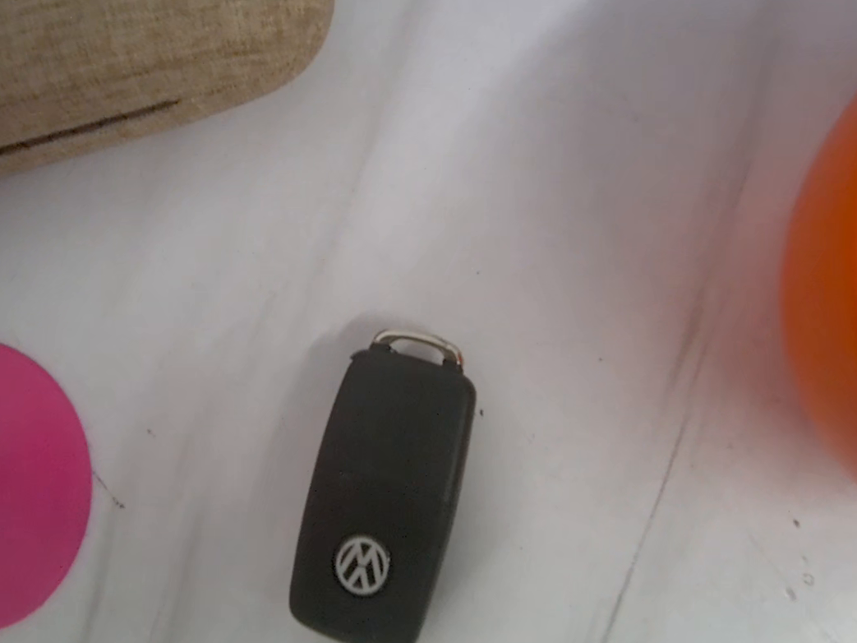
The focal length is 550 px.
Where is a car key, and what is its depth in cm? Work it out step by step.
Location: (384, 496)
Opposite edges: (313, 472), (457, 507)
Size in the image = √((457 - 313)² + (507 - 472)²) = 148 px
Real size ≈ 3.3 cm
Distance = focal length × real size / size in the image = 550 × 3.3 / 148 = 12.3 cm
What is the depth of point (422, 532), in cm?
12.1
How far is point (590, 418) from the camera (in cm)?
13.5
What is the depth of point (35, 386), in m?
0.14
